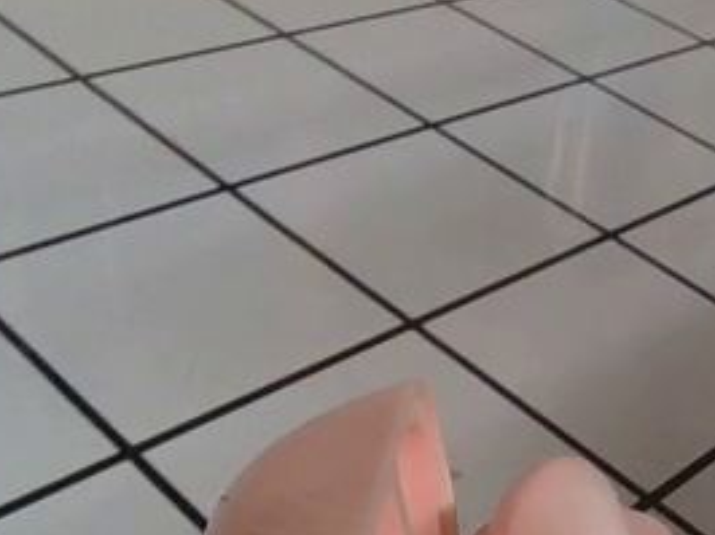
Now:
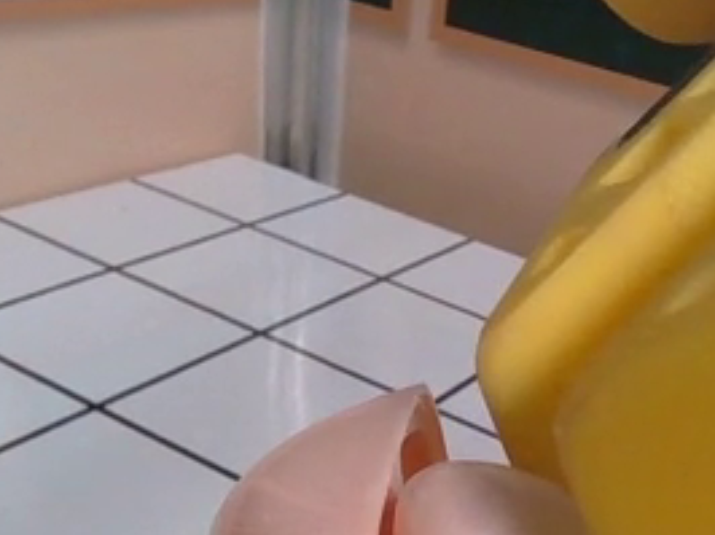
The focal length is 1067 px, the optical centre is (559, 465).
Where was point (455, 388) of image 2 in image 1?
out of view
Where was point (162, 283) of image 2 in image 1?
[489, 23]
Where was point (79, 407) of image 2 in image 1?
[415, 125]
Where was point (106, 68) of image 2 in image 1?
out of view
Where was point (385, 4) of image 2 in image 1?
out of view
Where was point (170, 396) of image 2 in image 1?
[499, 128]
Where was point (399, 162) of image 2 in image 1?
out of view
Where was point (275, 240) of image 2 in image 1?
out of view
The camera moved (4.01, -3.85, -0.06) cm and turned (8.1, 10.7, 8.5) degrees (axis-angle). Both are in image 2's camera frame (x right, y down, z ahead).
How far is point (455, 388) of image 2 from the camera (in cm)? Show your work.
Same point in image 1: out of view, so can't triangulate
Estimated depth ≈ 50.5 cm
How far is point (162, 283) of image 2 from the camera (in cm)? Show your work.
Same point in image 1: (489, 23)
Lens distortion: small
Corrected for the turn = (489, 23) rotated by (-8.1, -10.7, -8.5) degrees = (239, 208)
Disparity in x = 239 − 162 = 77 px
Pixels from centre = 239 − 559 = -320 px
Depth = (focal length × move right − pixels from centre × move ahead) ÷ disparity = (1067 × 4.01 − (-320) × (-0.06)) ÷ 77 = (4278.67 − 19.2) ÷ 77 = 4259.47 ÷ 77 = 55.3 cm
